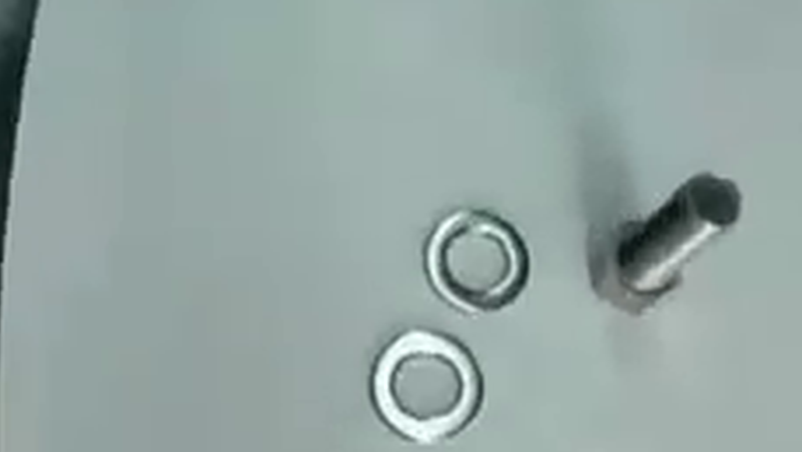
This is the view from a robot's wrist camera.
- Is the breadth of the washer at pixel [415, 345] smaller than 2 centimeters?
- No.
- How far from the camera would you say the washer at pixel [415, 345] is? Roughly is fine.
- Around 24 centimeters.
